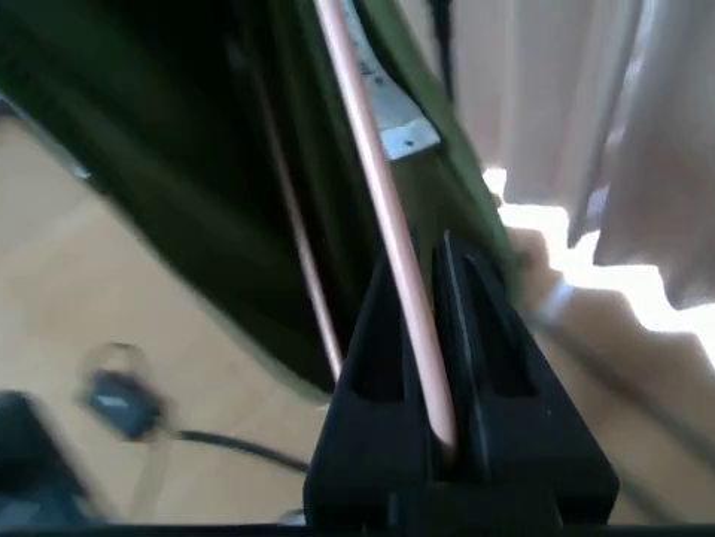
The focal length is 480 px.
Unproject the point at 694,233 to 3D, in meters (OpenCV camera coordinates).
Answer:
(0.614, -0.064, 0.835)

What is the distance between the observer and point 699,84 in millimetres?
619

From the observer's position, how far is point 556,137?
0.894 m

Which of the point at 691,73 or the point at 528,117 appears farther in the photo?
the point at 528,117

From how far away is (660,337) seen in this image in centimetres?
95.7

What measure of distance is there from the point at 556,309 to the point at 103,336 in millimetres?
1196

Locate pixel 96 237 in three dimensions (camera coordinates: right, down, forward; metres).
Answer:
(-0.820, -0.096, 1.577)

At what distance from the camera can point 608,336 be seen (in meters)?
0.989

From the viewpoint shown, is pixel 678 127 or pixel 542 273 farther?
pixel 542 273

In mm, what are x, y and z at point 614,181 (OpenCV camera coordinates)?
(486, -165, 881)

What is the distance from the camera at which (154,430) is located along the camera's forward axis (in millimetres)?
1203

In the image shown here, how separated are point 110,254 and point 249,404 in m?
0.715

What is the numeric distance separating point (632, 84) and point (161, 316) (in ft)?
4.016

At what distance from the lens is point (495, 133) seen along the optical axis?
1.032 meters

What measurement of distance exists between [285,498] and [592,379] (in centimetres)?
68.8

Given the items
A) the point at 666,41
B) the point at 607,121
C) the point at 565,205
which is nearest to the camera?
the point at 666,41

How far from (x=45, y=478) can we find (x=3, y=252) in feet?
5.048

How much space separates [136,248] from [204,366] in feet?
1.633

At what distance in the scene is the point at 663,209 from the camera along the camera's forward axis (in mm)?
844

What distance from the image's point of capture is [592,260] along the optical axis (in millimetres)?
1070

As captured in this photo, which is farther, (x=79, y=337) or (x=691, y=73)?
(x=79, y=337)

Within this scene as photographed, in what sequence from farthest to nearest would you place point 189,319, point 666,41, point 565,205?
point 189,319, point 565,205, point 666,41

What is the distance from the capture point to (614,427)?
90.6 cm
